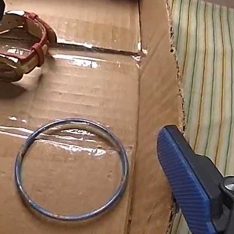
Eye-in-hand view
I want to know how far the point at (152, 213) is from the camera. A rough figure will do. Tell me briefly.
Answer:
The z-distance from the camera to the point at (152, 213) is 13 cm.
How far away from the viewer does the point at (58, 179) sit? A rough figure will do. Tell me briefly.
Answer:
Relative to the camera, the point at (58, 179) sits at a depth of 17 cm.
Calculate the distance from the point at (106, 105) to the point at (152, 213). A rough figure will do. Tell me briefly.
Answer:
The point at (106, 105) and the point at (152, 213) are 9 cm apart.
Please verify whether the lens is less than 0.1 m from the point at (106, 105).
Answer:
nope
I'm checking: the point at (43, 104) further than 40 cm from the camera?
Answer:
nope
